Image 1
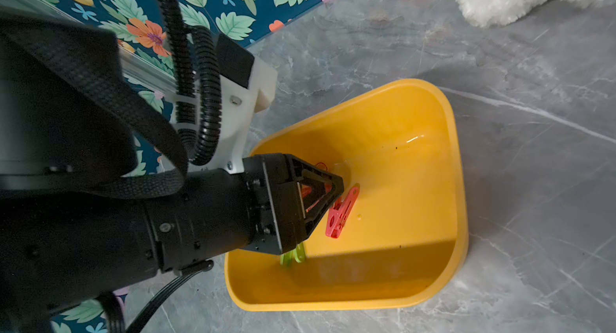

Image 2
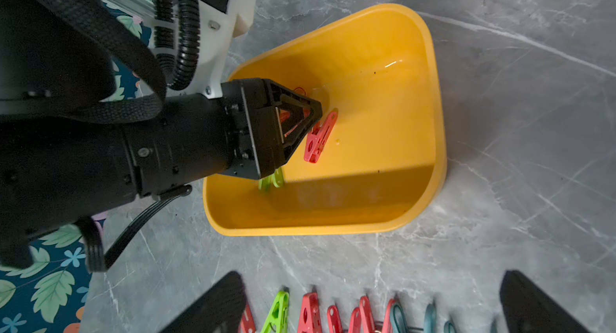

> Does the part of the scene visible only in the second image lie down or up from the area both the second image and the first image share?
down
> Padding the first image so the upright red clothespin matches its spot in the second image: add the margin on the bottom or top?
bottom
